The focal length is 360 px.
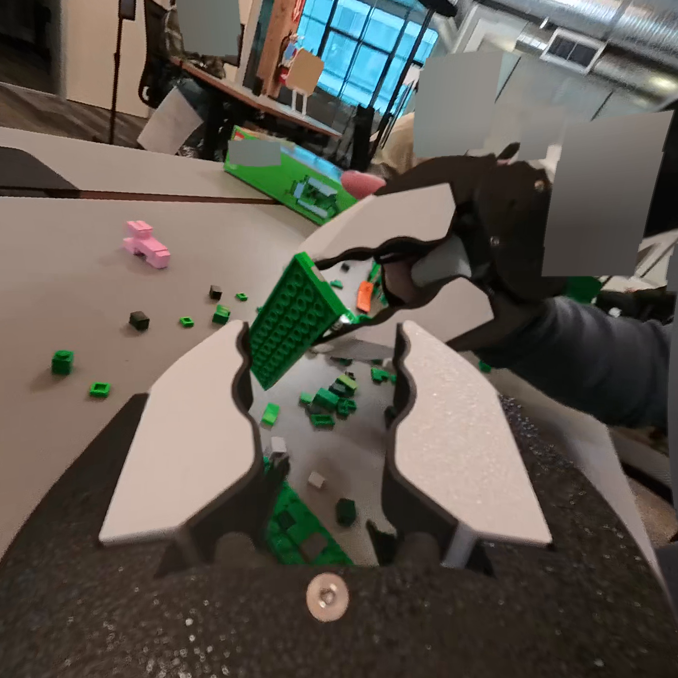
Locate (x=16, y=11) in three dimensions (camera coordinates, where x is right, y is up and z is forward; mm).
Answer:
(-2493, 2523, 2714)

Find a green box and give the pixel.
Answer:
[289, 181]

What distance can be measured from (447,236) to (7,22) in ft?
14.272

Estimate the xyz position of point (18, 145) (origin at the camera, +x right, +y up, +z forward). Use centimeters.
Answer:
(-35.1, 21.1, 38.0)

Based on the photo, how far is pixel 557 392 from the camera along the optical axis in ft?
1.019

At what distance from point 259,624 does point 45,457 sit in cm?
15.4

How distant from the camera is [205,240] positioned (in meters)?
0.391

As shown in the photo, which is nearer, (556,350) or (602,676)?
(602,676)

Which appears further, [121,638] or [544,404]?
[544,404]

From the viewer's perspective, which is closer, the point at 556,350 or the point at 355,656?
the point at 355,656

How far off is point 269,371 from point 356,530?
97 mm

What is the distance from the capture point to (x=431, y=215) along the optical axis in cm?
17.9

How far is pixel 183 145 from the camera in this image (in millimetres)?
2618

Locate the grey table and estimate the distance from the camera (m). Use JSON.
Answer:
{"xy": [13, 292], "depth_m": 0.212}

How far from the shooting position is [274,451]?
192 millimetres

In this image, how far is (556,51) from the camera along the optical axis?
5.228m

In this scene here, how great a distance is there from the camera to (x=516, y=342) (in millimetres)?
275

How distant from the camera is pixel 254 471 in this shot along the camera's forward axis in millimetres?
70

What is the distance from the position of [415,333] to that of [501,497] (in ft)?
0.196
